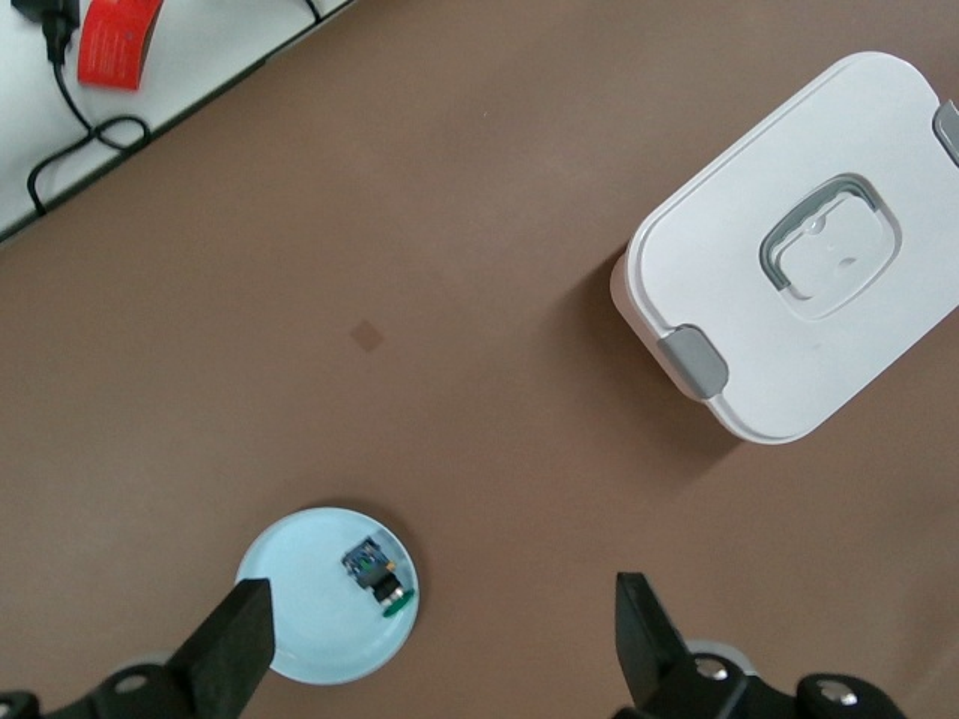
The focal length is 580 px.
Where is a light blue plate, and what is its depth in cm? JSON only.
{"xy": [334, 632], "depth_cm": 61.2}
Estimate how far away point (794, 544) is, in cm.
66.2
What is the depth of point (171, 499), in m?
0.594
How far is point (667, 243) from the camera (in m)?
0.481
